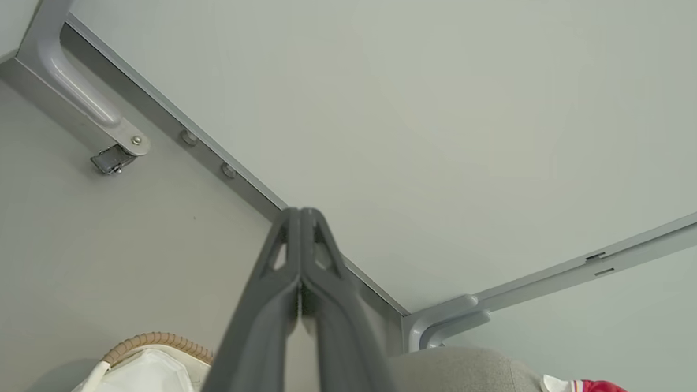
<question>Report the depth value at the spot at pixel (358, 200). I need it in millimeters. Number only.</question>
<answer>748</answer>
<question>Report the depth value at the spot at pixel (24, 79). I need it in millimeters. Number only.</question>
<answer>501</answer>
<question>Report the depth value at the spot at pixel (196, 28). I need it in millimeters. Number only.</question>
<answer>548</answer>
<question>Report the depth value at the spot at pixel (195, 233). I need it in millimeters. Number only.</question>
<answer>643</answer>
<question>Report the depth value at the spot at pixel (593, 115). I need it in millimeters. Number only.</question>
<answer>622</answer>
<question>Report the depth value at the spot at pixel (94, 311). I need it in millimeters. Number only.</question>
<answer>448</answer>
